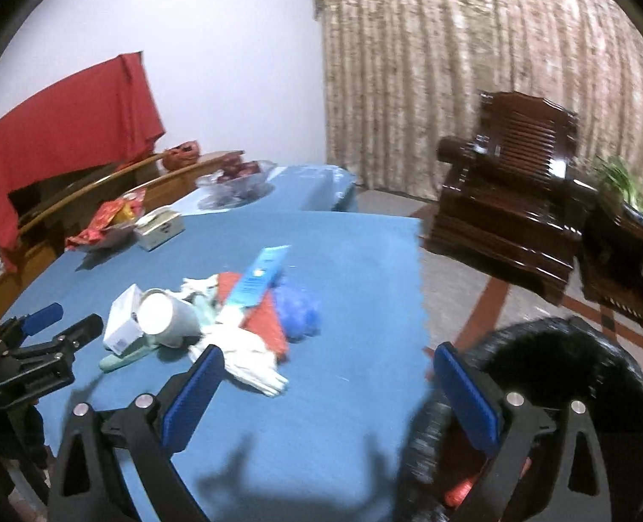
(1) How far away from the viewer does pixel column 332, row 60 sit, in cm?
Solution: 204.5 centimetres, roughly.
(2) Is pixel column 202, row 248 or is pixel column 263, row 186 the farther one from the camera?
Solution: I think pixel column 263, row 186.
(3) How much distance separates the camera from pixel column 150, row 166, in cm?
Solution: About 133.7 centimetres from the camera.
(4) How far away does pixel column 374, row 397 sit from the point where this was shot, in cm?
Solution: Around 21.9 centimetres.
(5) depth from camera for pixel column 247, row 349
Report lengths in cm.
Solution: I'd estimate 23.2 centimetres.
